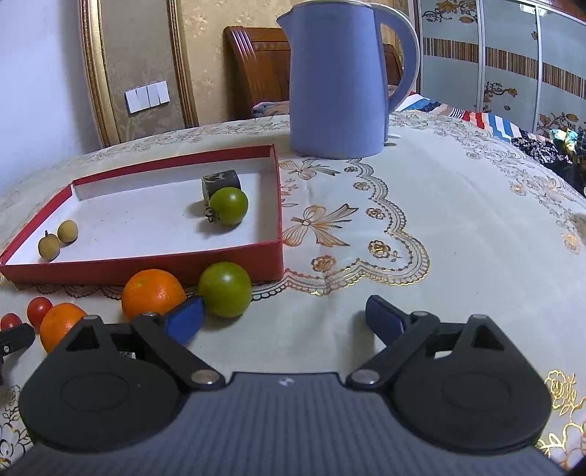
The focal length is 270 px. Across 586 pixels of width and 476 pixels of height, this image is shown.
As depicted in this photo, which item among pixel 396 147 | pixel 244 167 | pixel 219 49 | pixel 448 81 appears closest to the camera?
pixel 244 167

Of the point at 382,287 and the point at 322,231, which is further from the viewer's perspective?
the point at 322,231

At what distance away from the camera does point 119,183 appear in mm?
326

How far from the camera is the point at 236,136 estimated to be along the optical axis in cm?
48.9

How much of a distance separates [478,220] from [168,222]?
310mm

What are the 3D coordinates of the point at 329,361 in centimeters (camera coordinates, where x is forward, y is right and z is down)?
(13.2, 2.3, 6.9)

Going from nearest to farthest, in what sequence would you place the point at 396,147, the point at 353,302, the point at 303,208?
the point at 353,302 < the point at 303,208 < the point at 396,147

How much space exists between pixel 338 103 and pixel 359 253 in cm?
22.7

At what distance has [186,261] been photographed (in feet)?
0.546

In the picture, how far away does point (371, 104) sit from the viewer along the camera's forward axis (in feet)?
1.100

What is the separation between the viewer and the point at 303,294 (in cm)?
17.4

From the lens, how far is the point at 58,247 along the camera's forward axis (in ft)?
0.727

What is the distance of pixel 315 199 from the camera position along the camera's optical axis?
27.2cm

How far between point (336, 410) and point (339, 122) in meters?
0.352

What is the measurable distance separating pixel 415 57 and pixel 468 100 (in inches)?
127.05

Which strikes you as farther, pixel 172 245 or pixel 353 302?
pixel 172 245

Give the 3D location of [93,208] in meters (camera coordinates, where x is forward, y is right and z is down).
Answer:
(0.304, -0.262, -0.032)

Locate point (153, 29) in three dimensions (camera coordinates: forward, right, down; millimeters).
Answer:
(738, -508, -778)

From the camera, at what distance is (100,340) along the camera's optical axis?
6.4 cm

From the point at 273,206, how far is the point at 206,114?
103.5 centimetres

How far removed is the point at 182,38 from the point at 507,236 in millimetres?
1181

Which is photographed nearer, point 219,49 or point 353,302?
point 353,302

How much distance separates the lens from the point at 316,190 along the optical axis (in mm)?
285
